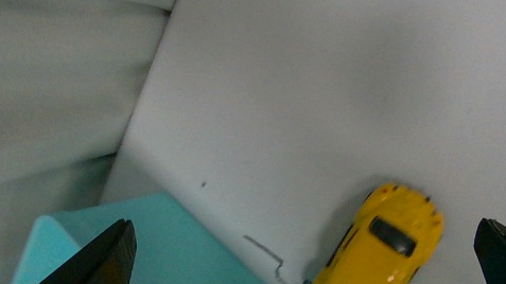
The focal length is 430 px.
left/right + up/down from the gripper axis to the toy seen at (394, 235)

Move the gripper 0.063 m right and 0.092 m down.

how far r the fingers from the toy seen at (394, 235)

My estimate: 0.144 m.

